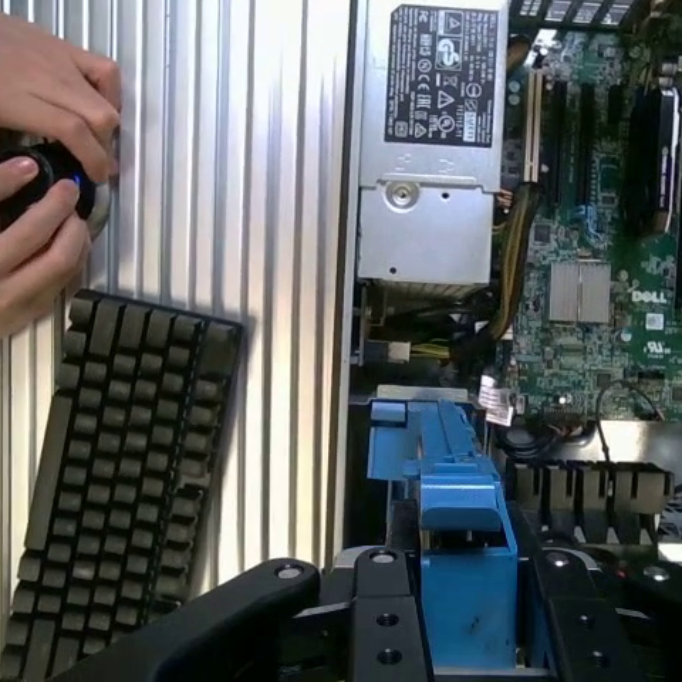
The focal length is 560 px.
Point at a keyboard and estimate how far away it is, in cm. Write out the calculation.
Location: (115, 468)
Opposite edges: (35, 483), (202, 518)
Size in the image = √((202 - 35)² + (518 - 483)²) = 171 px
Real size ≈ 12.1 cm
Distance = focal length · real size / size in the image = 560 · 12.1 / 171 = 39.6 cm
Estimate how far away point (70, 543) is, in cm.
40.6
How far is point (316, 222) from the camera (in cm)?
43.4
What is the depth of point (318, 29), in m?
0.427
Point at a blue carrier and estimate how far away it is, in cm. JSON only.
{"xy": [462, 547], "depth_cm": 11.8}
